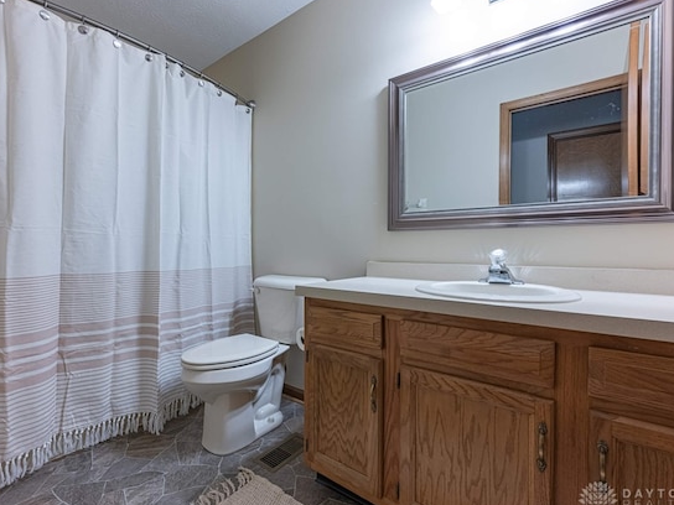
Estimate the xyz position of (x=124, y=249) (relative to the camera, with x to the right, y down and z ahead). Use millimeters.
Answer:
(-1054, -16, 1559)

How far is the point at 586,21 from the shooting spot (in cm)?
117

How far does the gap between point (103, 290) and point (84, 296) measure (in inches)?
3.0

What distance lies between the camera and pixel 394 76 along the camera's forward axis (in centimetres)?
160

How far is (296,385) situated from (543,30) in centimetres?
210

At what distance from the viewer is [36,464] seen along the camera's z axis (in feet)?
4.29

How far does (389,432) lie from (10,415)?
144 centimetres

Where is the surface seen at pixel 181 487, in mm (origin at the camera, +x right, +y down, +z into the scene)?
(-631, 948, 1291)

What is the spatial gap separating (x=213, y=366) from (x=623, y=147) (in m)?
1.75

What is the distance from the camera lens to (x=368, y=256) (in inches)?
67.2

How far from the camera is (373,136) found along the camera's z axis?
1676 millimetres

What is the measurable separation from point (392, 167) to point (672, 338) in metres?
1.15

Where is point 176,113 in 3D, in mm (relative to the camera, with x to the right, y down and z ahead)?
(-888, -768, 1748)

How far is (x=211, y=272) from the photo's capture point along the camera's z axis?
1.96m

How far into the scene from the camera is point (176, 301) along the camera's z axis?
1.77 m

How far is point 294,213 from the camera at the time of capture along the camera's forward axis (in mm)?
2017

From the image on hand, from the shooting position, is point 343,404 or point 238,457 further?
point 238,457

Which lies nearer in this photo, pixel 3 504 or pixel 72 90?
pixel 3 504

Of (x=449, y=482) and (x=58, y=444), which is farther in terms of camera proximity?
(x=58, y=444)

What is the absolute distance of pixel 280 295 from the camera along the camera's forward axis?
6.00 feet

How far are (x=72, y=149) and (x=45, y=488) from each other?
4.63 feet

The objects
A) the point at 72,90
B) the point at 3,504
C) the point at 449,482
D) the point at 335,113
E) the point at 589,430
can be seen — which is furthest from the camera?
the point at 335,113

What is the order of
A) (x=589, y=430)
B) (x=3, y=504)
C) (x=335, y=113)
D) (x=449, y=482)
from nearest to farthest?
(x=589, y=430) < (x=449, y=482) < (x=3, y=504) < (x=335, y=113)
